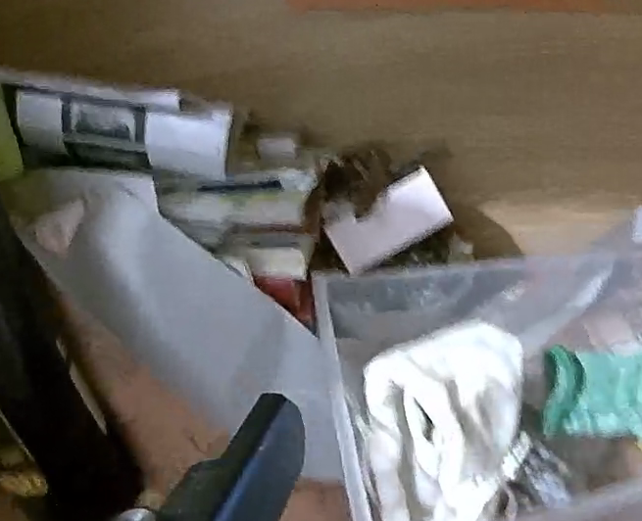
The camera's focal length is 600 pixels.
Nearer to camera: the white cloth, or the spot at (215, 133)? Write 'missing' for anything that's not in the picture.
white cloth

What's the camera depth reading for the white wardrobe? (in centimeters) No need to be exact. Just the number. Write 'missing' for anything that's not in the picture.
missing

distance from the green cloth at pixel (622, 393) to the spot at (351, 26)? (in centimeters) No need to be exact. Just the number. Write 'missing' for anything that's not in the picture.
27

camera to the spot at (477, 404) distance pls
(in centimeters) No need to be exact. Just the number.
22

